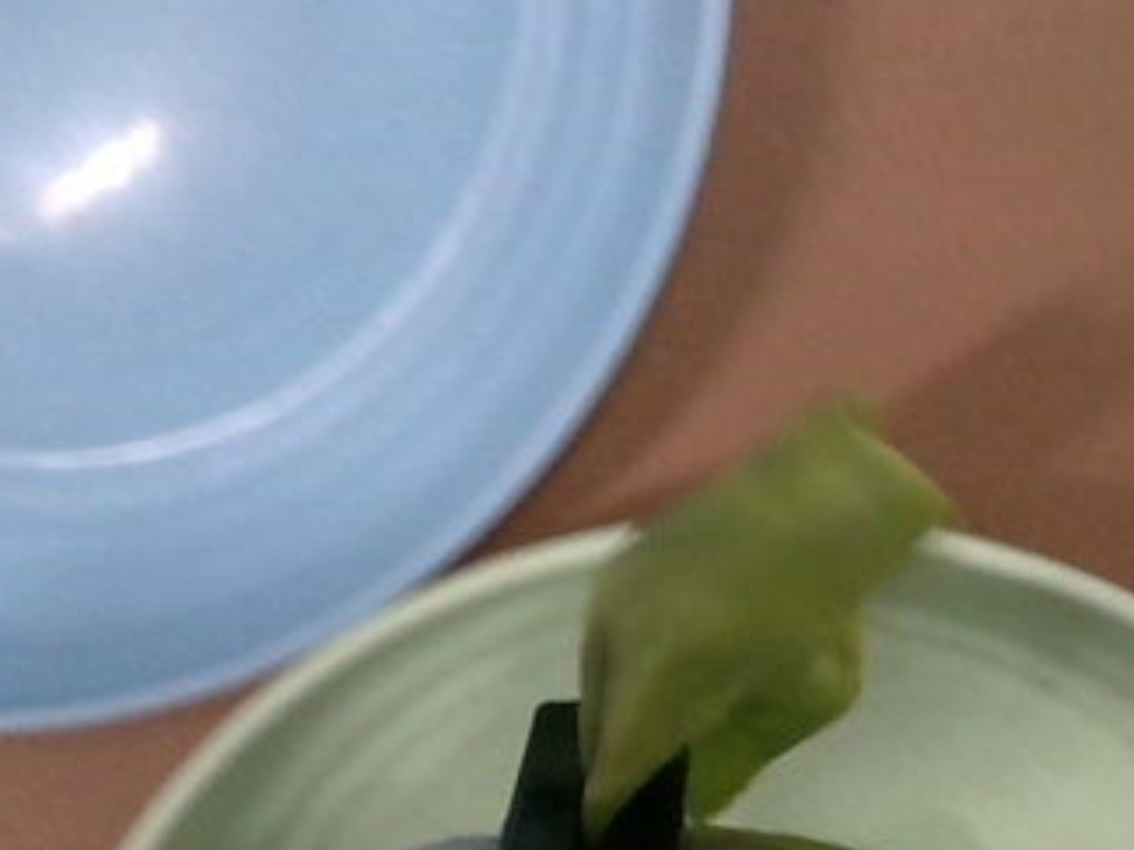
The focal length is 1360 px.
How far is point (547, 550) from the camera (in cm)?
16.0
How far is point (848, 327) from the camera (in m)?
0.18
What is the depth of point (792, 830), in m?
0.18
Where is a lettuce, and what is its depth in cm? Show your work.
Pixel: (747, 620)
Endpoints: (586, 745), (924, 477)
Size in the image = √((924 − 586)² + (745 − 477)²) = 431 px
Actual size ≈ 4.6 cm
Depth = focal length × actual size / size in the image = 1360 × 4.6 / 431 = 14.5 cm
